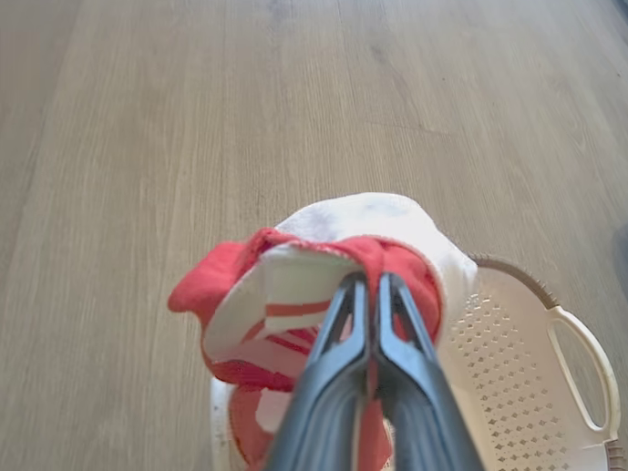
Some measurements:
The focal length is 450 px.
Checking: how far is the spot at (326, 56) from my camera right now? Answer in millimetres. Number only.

695

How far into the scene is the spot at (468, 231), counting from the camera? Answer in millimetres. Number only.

593

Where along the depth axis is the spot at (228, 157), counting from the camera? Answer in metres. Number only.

0.568

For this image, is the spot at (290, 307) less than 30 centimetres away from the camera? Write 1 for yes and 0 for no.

1

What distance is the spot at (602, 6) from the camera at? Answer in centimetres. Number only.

103.1

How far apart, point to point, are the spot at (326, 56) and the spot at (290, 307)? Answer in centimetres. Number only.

63.9

